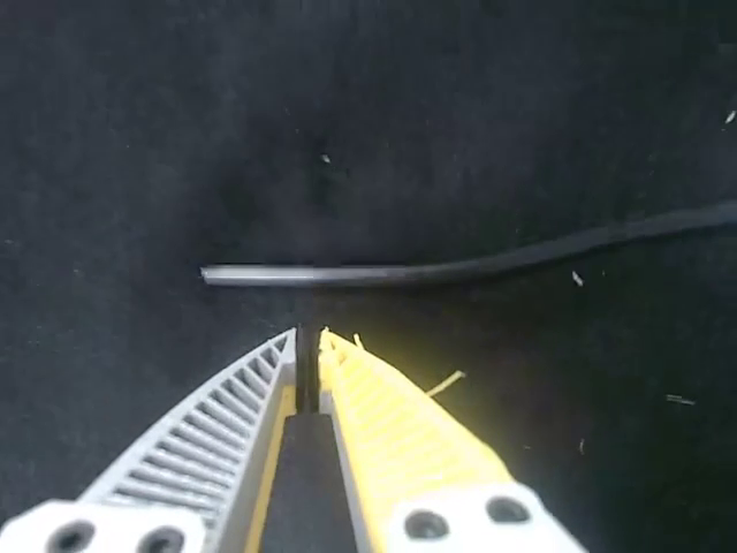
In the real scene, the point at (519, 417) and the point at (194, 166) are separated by 3.9 inches, point to point.
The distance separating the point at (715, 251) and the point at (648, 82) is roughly 1.6 inches.
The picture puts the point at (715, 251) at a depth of 4.7 inches.
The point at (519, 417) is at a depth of 5.0 inches.
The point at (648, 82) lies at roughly 4.6 inches from the camera.
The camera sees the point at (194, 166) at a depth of 5.0 inches.
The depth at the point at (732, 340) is 4.7 inches.
